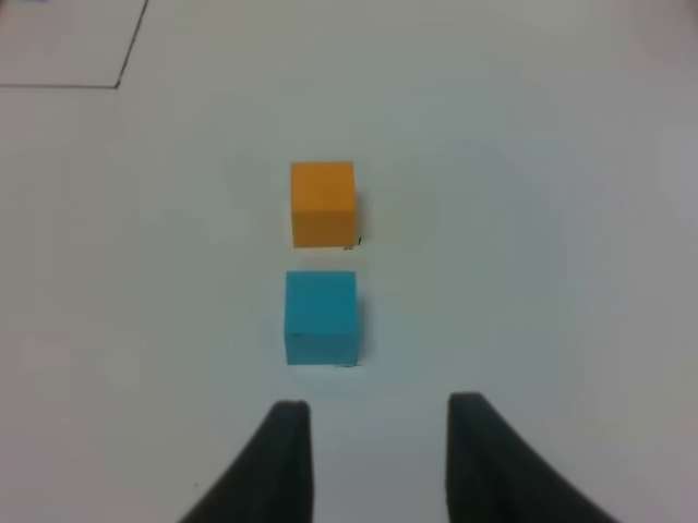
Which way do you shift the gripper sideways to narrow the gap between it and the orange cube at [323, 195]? Left.
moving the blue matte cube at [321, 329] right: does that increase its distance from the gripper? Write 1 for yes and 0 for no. 0
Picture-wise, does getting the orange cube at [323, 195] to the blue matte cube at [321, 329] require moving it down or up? Down.
